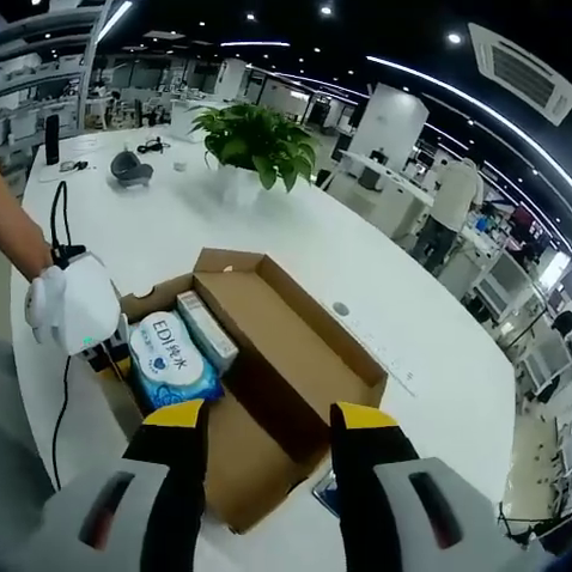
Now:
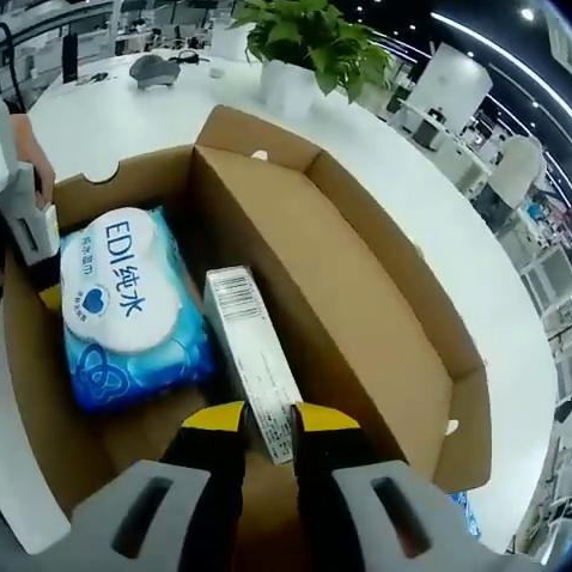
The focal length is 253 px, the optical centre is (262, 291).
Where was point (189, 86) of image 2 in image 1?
[160, 181]
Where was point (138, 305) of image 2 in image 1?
[183, 363]
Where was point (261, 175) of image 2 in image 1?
[231, 283]
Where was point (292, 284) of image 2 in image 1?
[253, 346]
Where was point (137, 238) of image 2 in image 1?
[172, 330]
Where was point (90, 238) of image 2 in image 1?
[145, 331]
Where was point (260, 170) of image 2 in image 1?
[230, 279]
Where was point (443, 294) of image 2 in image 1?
[349, 336]
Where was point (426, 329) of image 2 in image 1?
[343, 359]
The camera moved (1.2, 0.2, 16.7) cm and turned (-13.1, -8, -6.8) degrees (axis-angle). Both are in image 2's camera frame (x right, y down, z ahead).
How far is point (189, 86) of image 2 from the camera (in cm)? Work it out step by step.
Same point in image 1: (160, 181)
Lens distortion: too large to triangulate
Depth by eye ~ 46.8 cm
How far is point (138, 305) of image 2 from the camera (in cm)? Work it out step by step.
Same point in image 1: (183, 363)
Lens distortion: too large to triangulate
Depth by eye ~ 12.8 cm
